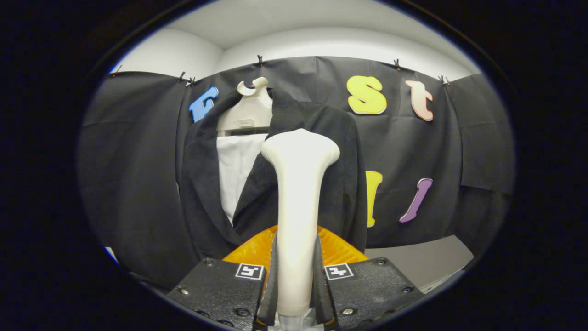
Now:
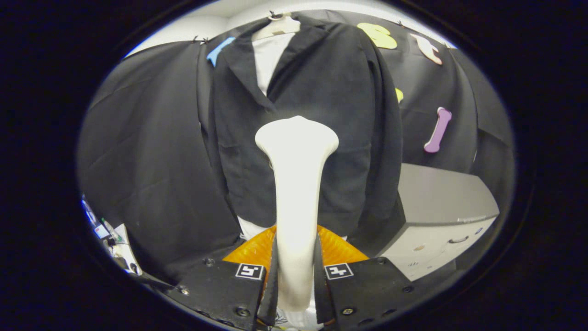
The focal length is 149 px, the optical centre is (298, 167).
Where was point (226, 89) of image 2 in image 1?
[191, 197]
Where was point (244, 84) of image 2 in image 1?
[205, 207]
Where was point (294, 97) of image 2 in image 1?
hidden
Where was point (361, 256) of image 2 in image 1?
on the gripper
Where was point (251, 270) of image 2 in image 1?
on the gripper
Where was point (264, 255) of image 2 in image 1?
on the gripper
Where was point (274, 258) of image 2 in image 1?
on the gripper
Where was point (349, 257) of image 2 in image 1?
on the gripper
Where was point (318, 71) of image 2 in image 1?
hidden
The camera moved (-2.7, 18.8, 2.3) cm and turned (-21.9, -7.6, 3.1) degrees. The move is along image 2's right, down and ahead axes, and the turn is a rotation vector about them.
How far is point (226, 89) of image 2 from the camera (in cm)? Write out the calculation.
In image 1: (191, 197)
Lens distortion: too large to triangulate
Depth by eye ≈ 27.0 cm
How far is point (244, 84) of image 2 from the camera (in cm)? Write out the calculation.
In image 1: (205, 207)
Lens distortion: too large to triangulate
Depth by eye ≈ 23.6 cm
